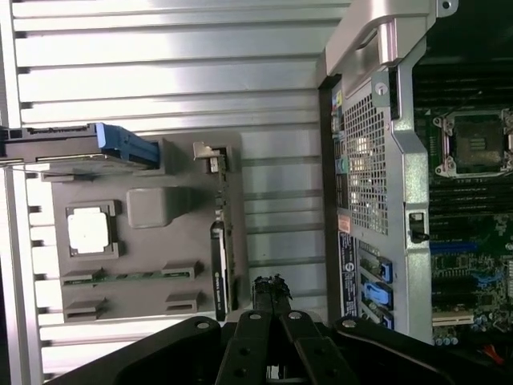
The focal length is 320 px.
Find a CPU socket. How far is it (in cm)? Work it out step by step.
Position in the image: (476, 136)
Edges: (472, 111), (474, 176)
Span in the image = sqrt((474 - 472)^2 + (176 - 111)^2) = 65 px
Real span ≈ 7.5 cm
Distance = focal length * real span / span in the image = 320 * 7.5 / 65 = 36.9 cm
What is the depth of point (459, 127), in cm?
35.5
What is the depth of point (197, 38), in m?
0.36
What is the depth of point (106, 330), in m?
0.37
